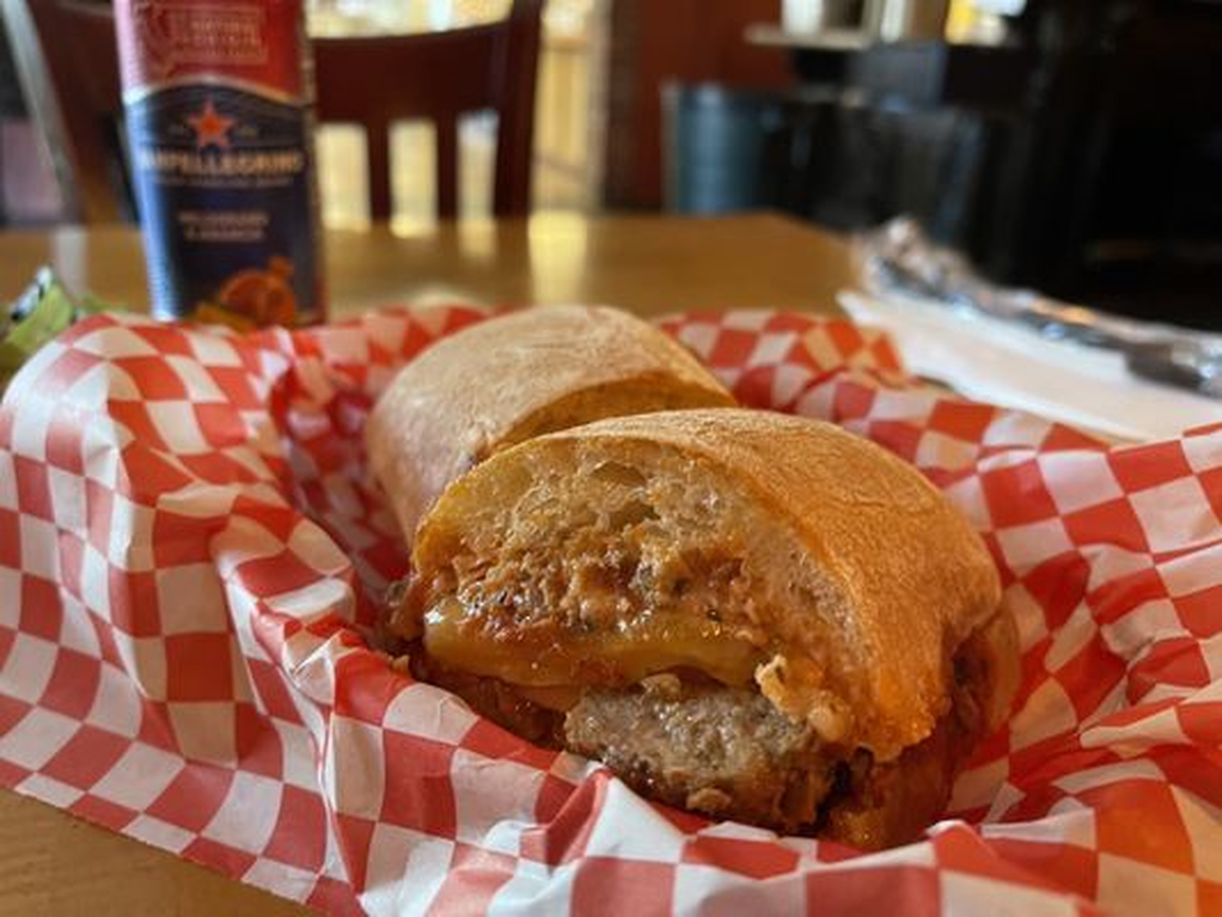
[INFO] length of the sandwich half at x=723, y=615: 10.1 centimetres
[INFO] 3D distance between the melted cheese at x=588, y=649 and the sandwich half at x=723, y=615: 2.4 centimetres
